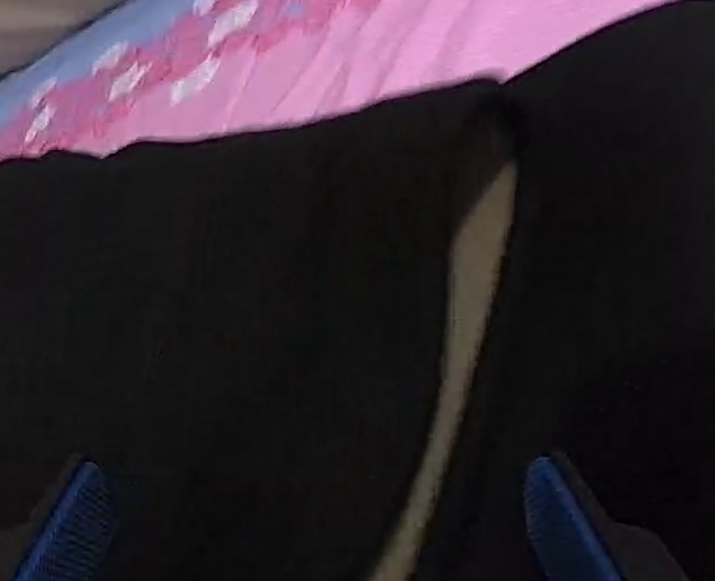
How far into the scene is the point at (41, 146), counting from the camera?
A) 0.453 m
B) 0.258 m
A

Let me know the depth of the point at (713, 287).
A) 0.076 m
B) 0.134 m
B

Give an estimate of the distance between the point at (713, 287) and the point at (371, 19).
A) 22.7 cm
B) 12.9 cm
A

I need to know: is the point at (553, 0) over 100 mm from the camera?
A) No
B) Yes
B

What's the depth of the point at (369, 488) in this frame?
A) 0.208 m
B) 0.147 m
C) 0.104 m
B

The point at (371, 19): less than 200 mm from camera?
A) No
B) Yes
A

